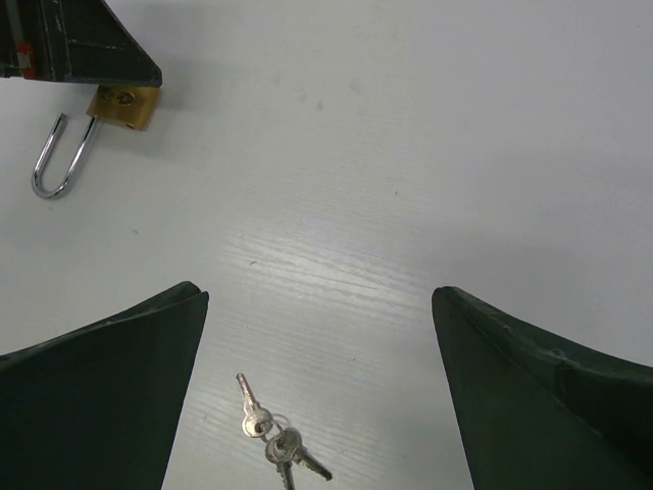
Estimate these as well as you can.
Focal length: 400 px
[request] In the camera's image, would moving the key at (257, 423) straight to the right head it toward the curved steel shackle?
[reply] no
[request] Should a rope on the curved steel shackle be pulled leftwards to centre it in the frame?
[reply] no
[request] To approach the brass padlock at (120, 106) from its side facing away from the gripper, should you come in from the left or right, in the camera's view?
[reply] left
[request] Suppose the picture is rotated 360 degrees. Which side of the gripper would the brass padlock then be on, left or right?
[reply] left
